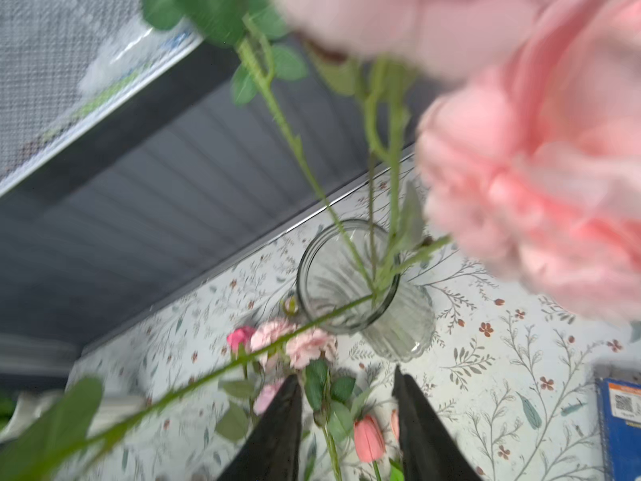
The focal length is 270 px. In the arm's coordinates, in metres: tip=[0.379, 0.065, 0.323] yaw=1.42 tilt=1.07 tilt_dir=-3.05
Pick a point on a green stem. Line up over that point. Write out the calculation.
Green stem: pixel (245, 51)
Spot straight below the gripper: (452, 411)
Offset right in the image ≈ -0.068 m
Offset up in the image ≈ 0.197 m
Image right, in the arm's axes = (cos(yaw), sin(yaw)) = (cos(1.42), sin(1.42)) = (0.150, 0.989)
Image up, in the arm's axes = (-sin(yaw), cos(yaw)) = (-0.989, 0.150)
Move = offset right × image right + offset up × image up = -0.068 × (0.150, 0.989) + 0.197 × (-0.989, 0.150) = (-0.205, -0.038) m
Goal = tip + move = (0.379, 0.065) + (-0.205, -0.038) = (0.174, 0.027) m
Distance to move = √((-0.205)² + (-0.038)²) = 0.208 m
Lined up before moving (within 0.02 m)? 0.208 ≥ 0.02, so no
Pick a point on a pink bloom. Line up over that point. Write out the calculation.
Pink bloom: pixel (312, 343)
Spot straight below the gripper: (452, 411)
Offset right in the image ≈ -0.180 m
Offset up in the image ≈ 0.078 m
Image right, in the arm's axes = (cos(yaw), sin(yaw)) = (cos(1.42), sin(1.42)) = (0.150, 0.989)
Image up, in the arm's axes = (-sin(yaw), cos(yaw)) = (-0.989, 0.150)
Move = offset right × image right + offset up × image up = -0.180 × (0.150, 0.989) + 0.078 × (-0.989, 0.150) = (-0.104, -0.166) m
Goal = tip + move = (0.379, 0.065) + (-0.104, -0.166) = (0.275, -0.101) m
Distance to move = √((-0.104)² + (-0.166)²) = 0.196 m
Lined up before moving (within 0.02 m)? 0.196 ≥ 0.02, so no
